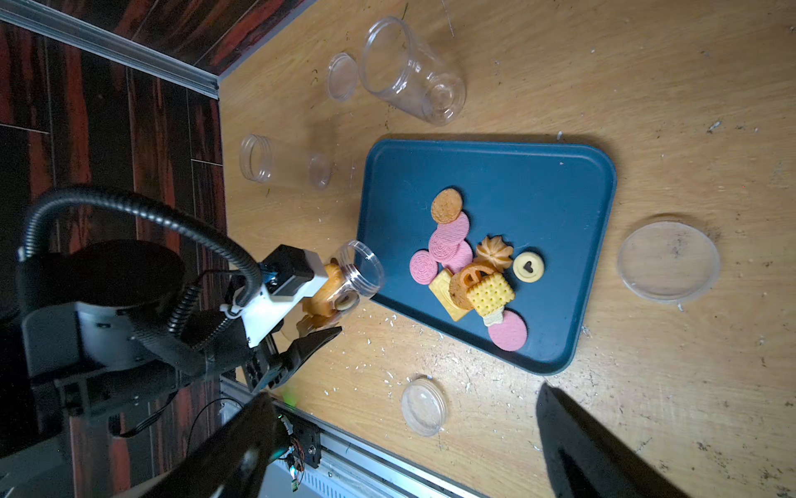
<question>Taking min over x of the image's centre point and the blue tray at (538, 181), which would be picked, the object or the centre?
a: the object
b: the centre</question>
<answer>b: the centre</answer>
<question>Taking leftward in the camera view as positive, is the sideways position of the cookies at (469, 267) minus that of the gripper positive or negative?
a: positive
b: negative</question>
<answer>b: negative</answer>
